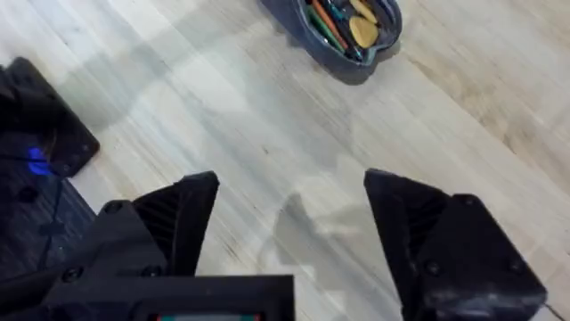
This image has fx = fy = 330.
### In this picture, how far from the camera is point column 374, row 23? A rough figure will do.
0.41 meters

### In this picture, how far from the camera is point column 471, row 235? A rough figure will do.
0.11 meters

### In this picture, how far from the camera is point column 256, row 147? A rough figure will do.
0.44 meters

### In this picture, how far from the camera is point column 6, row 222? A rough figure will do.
1.47 meters

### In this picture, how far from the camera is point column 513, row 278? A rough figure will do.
0.10 meters

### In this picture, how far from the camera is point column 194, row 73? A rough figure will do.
0.46 meters

